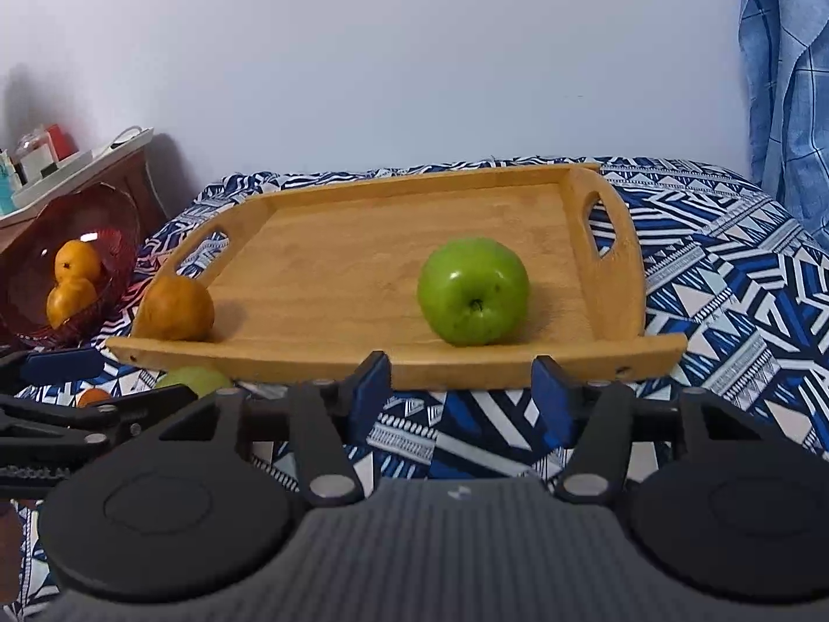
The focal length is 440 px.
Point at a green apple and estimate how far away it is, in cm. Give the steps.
Location: (473, 291)
Edges: (416, 292), (530, 292)
Size in pixels = 530 - 416 = 114 px
Real size ≈ 5.5 cm
Distance = focal length × real size / size in pixels = 440 × 5.5 / 114 = 21.2 cm
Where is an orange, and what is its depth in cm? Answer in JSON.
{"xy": [177, 308], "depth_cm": 22.8}
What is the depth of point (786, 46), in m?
0.350
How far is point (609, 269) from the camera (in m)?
0.245
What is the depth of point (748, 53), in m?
0.423
